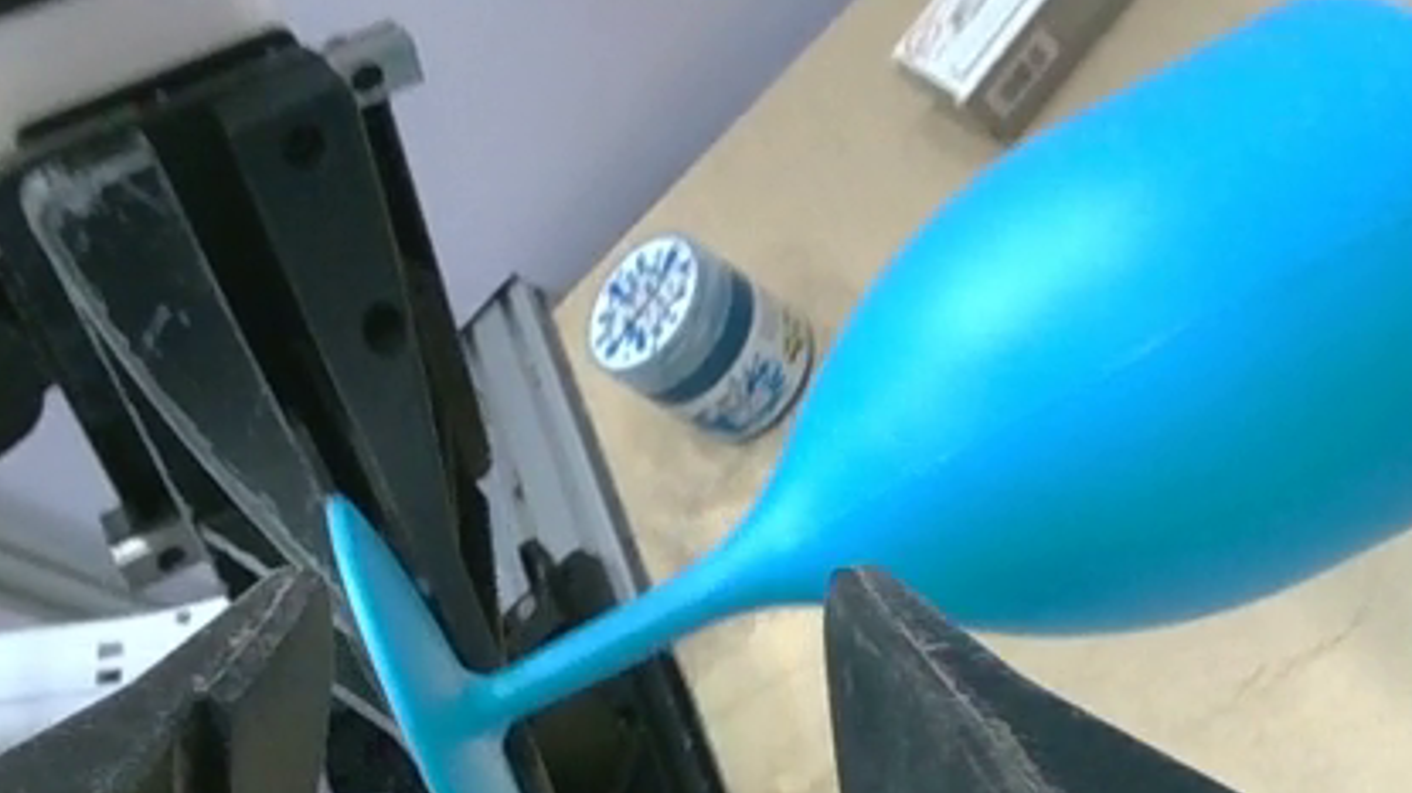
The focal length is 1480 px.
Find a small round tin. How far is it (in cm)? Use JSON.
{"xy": [699, 338], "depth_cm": 57.8}
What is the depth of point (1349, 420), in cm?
18.9
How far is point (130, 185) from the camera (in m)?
0.229
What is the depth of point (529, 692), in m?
0.219
